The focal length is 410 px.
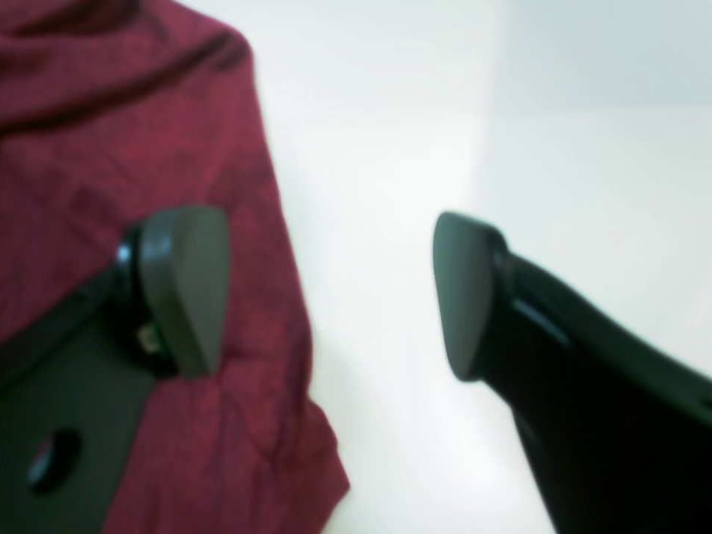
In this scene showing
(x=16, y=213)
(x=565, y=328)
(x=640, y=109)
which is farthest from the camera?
(x=640, y=109)

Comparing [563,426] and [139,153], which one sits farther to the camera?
[139,153]

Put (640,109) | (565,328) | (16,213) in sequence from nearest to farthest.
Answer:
(565,328) → (16,213) → (640,109)

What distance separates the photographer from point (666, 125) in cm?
21.7

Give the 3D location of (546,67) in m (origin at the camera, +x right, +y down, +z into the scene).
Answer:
(0.095, -0.100, 0.209)

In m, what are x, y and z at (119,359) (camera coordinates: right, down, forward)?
(-0.045, 0.017, 0.074)

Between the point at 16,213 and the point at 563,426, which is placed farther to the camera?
the point at 16,213

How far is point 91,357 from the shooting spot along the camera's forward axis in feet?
0.219

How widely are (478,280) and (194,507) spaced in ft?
0.476

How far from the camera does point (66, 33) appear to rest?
169 mm

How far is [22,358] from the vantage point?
0.057 m

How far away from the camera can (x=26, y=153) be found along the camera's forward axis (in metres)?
0.160

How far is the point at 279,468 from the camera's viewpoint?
162mm

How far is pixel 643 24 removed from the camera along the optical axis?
0.224 meters

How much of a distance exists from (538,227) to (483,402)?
0.277 ft

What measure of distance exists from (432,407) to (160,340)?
0.129m

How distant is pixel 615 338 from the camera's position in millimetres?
65

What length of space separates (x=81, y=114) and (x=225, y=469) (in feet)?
0.524

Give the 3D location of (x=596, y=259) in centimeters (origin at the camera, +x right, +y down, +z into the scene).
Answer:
(11.3, -0.4, 19.9)

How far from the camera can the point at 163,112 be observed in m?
0.172

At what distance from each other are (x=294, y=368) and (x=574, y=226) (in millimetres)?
146

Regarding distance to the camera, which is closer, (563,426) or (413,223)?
(563,426)

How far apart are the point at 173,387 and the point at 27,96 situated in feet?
0.452
